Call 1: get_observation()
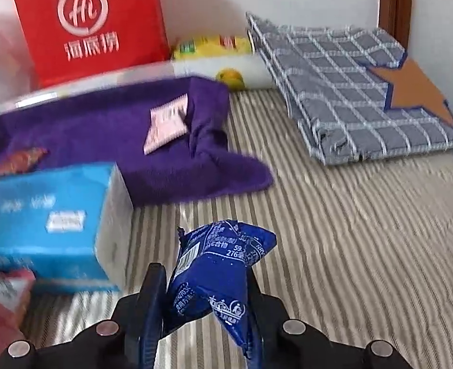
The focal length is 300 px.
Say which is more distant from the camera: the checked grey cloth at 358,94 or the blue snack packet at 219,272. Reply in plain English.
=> The checked grey cloth is more distant.
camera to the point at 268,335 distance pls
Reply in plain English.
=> Roughly 73 mm from the viewpoint.
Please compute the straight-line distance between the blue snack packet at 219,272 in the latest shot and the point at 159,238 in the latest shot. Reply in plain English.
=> About 149 mm, straight-line.
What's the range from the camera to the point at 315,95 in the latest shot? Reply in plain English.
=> Roughly 311 mm.
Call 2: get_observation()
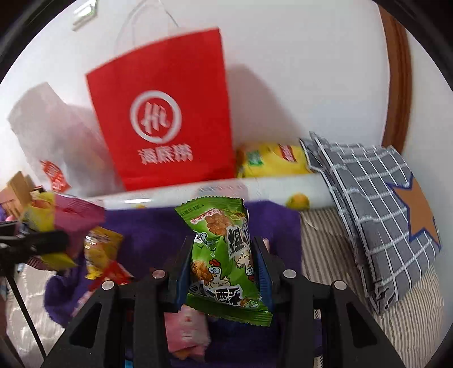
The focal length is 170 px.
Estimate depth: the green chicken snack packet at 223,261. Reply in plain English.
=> 82 mm, roughly.
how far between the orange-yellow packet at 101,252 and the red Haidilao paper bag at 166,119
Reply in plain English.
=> Just about 208 mm.
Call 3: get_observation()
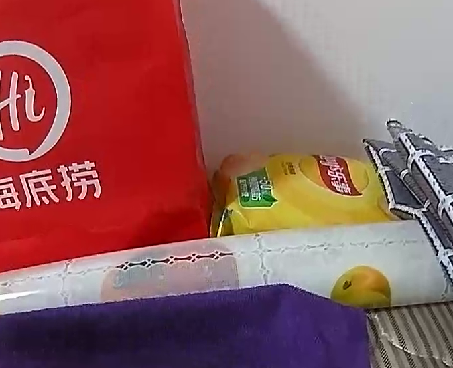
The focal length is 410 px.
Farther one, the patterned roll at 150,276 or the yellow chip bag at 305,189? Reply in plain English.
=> the yellow chip bag
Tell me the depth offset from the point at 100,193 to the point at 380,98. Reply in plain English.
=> Estimated 110 mm.
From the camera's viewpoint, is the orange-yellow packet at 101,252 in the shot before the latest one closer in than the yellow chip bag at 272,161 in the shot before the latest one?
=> yep
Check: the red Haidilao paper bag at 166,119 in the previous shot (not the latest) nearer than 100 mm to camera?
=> nope
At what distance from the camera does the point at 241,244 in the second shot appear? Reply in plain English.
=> Maybe 90 mm.
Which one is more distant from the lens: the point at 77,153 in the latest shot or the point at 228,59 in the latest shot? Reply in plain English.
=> The point at 228,59 in the latest shot, by depth.
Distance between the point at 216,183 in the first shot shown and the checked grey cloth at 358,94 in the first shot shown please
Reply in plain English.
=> It comes to 235 mm.
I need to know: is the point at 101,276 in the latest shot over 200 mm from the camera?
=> yep
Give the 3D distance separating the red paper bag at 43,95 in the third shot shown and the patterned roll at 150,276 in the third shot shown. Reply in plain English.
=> Around 134 mm, point to point.
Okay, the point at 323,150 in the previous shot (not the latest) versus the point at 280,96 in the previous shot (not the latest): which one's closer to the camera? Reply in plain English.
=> The point at 323,150 in the previous shot (not the latest) is nearer.
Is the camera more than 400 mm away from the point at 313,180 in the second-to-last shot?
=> nope
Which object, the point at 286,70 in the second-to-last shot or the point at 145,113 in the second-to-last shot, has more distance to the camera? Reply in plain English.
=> The point at 286,70 in the second-to-last shot is further away.
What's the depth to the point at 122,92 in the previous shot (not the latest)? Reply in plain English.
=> That's 198 mm.
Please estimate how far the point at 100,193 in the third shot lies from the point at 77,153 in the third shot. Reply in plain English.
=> Straight line: 32 mm.
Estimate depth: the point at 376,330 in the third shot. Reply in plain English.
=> Its depth is about 241 mm.
